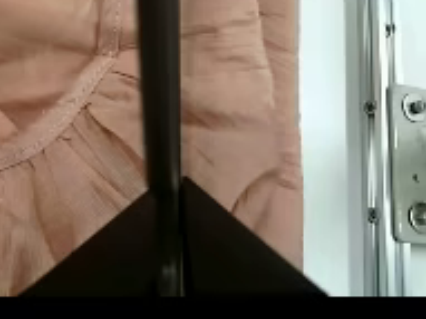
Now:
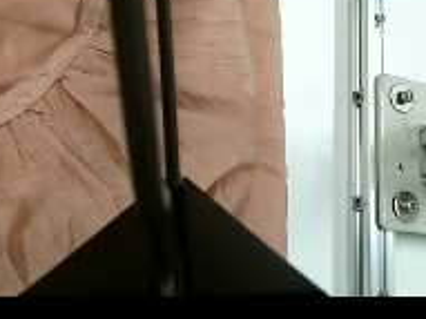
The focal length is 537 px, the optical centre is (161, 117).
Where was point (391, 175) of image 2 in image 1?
[406, 186]
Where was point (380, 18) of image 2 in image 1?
[390, 28]
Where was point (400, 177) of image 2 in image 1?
[415, 188]
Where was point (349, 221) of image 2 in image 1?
[364, 233]
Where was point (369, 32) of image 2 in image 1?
[380, 42]
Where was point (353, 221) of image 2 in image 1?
[369, 233]
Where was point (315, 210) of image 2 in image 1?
[330, 223]
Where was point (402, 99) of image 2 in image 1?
[415, 109]
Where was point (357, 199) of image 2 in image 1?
[373, 211]
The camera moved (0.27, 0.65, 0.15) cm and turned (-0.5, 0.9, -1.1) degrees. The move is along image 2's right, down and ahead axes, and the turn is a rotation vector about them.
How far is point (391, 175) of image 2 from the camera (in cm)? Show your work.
In image 1: (406, 186)
Lens distortion: small
Corrected for the turn = (406, 186) rotated by (0.5, -0.9, 1.1) degrees = (394, 185)
Parallax in y = 185 - 175 = 10 px
Pixels from centre = 185 - 117 = 68 px
Depth = (focal length * move down - pixels from centre * move ahead) / parallax = (537 * 0.65 - 68 * 0.15) / 10 = (349.05 - 10.2) / 10 = 338.85 / 10 = 33.9 cm
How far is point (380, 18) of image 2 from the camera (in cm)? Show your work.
In image 1: (390, 28)
Lens distortion: small
Corrected for the turn = (390, 28) rotated by (0.5, -0.9, 1.1) degrees = (382, 28)
Parallax in y = 28 - 18 = 10 px
Pixels from centre = 28 - 117 = -89 px
Depth = (focal length * move down - pixels from centre * move ahead) / parallax = (537 * 0.65 - (-89) * 0.15) / 10 = (349.05 - (-13.35)) / 10 = 362.4 / 10 = 36.2 cm
